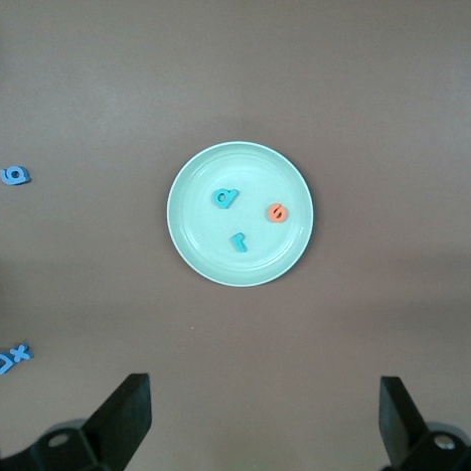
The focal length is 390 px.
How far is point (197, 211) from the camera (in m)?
0.544
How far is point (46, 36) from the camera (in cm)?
50.6
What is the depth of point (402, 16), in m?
0.505
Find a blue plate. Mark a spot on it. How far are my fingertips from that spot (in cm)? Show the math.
Where the fingertips would meet: at (268, 384), depth ≈ 16.4 cm
Blue plate: at (232, 244), depth ≈ 55.5 cm
Forward = object depth - fingertip depth = 55.5 - 16.4 = 39.1 cm
Right of the fingertips ≈ -7.7 cm
Down from the fingertips ≈ -5.8 cm
Straight-line distance = √(forward² + right² + down²) = √(39.1² + (-7.7)² + (-5.8)²) = 40.3 cm
